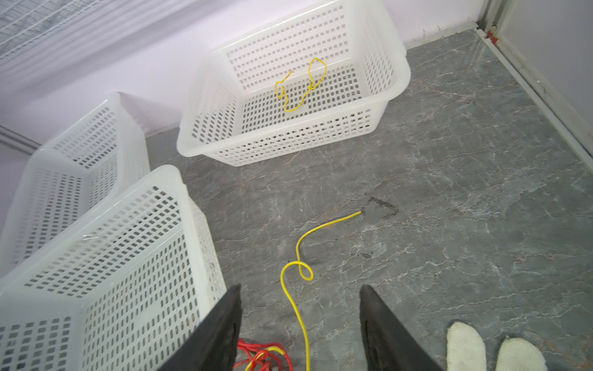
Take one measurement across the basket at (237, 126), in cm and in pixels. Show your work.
Real size ≈ 35.6 cm
Edge pixels: (185, 108), (406, 52)
Apparent size = √((406 − 185)² + (108 − 52)²) = 228 px
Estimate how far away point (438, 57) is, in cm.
37.7
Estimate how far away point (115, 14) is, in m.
0.384
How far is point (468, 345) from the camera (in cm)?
20.4
